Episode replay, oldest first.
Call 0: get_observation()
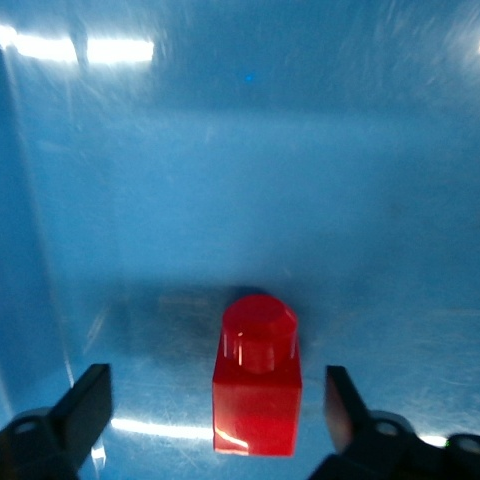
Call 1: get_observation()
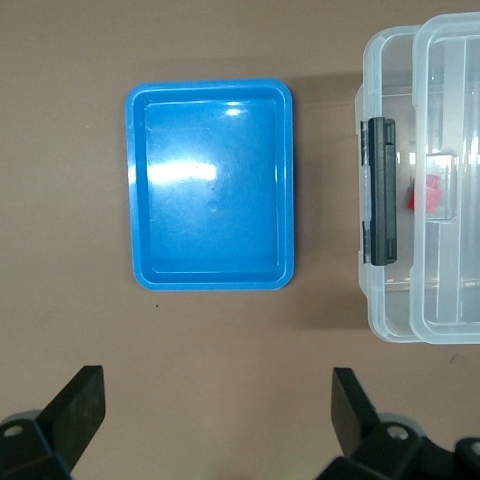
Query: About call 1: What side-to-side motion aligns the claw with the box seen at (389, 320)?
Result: 204 mm right
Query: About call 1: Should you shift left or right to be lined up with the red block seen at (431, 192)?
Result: right
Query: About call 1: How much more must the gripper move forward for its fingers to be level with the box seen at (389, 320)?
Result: around 342 mm
